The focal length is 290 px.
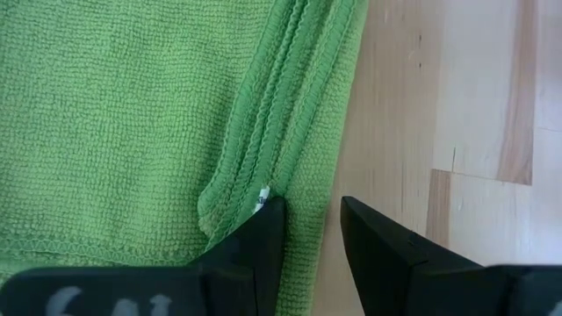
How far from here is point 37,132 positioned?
0.11m

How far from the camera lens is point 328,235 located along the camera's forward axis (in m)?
0.11

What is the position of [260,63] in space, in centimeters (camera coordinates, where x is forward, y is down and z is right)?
(11.6, -4.0, -0.9)

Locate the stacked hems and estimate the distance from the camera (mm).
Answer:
[250,188], 111 mm

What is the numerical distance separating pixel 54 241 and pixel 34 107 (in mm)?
54

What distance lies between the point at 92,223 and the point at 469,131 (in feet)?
0.51

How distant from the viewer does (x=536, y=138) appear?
0.12m

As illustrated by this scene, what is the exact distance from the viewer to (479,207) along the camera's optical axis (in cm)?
11.1

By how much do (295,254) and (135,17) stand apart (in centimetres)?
11.7

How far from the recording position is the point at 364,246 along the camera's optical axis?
0.266 feet

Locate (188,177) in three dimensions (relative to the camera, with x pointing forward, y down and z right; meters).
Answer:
(0.112, 0.007, -0.037)

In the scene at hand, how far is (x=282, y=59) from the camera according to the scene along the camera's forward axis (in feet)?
0.38

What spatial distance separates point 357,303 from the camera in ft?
0.35

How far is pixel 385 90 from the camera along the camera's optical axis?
0.12 m
